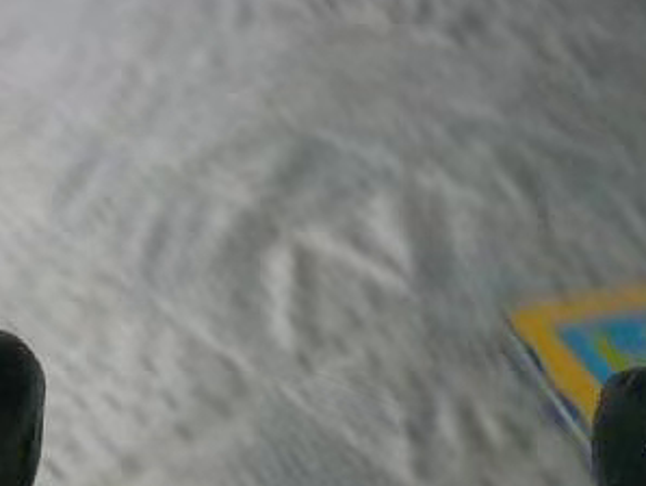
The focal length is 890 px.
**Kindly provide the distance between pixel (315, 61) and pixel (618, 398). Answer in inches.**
~26.2 inches

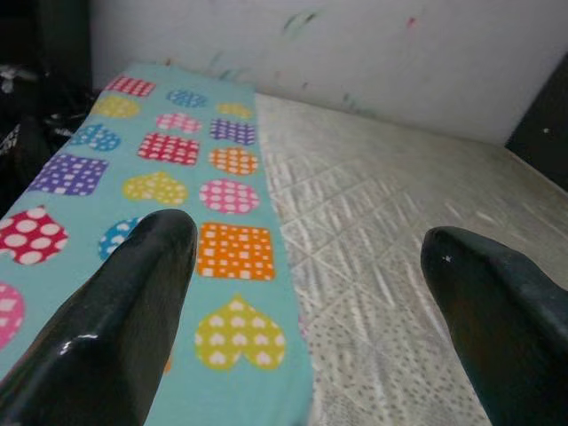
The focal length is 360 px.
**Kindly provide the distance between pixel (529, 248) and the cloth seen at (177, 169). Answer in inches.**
~36.8 inches

